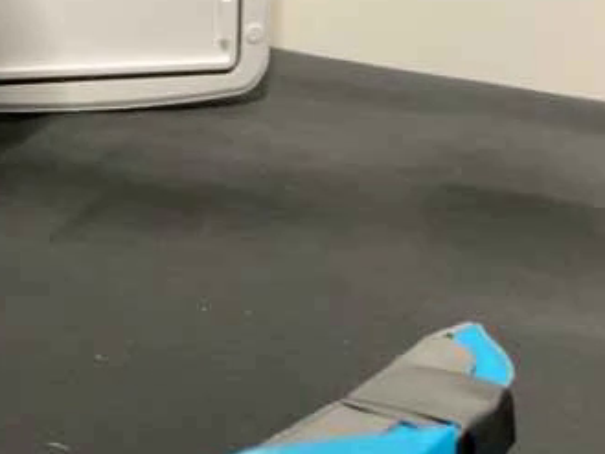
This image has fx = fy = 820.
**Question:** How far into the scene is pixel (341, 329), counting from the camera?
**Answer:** 41 cm

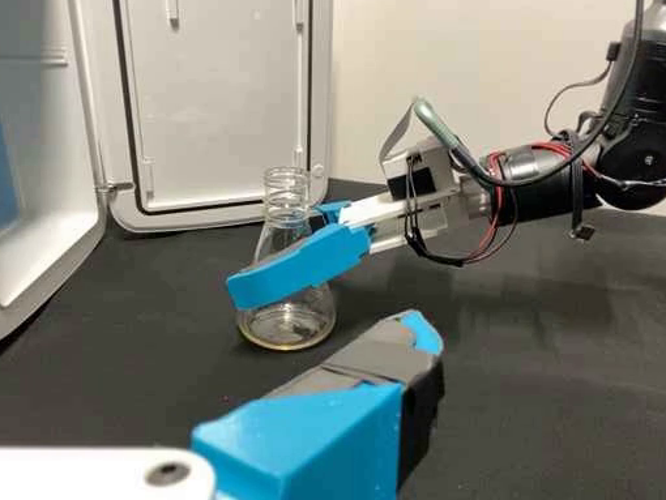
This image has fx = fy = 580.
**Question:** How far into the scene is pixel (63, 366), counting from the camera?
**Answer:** 42 cm

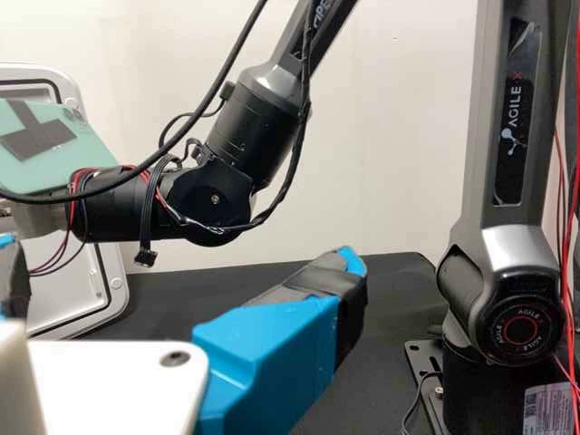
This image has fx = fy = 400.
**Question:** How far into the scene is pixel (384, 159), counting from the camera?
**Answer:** 70 cm

